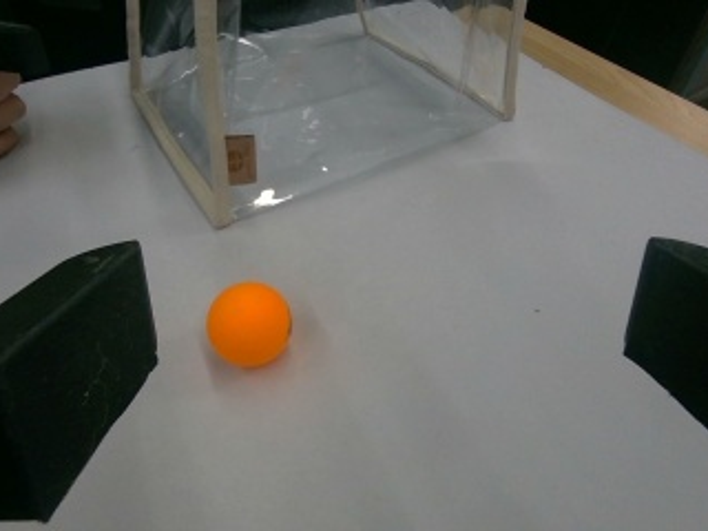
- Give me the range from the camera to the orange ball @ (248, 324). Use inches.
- Around 8 in.
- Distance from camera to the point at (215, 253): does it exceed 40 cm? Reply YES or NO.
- NO.
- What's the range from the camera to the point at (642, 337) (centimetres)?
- Around 8 cm.
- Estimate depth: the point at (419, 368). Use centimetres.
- Around 23 cm.
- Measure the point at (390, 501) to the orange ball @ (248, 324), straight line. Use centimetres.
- Around 9 cm.
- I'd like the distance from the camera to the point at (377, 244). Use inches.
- Around 12 in.
